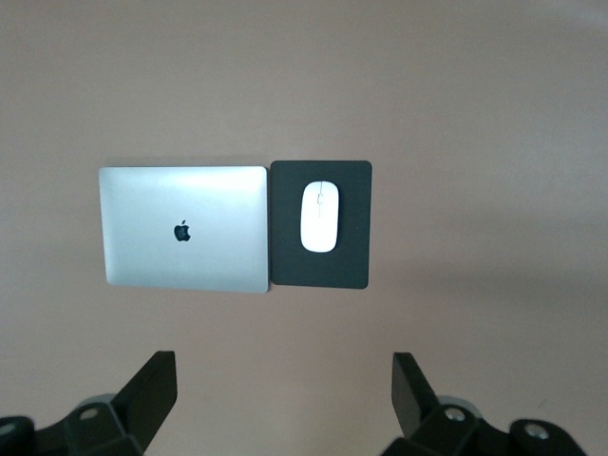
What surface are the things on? A plain, light beige surface
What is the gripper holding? The gripper isn't holding anything.
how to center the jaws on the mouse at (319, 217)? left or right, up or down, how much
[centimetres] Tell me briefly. Move 3.0 cm to the right and 4.8 cm up to align with the mouse at (319, 217).
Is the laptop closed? Yes, the laptop is closed.
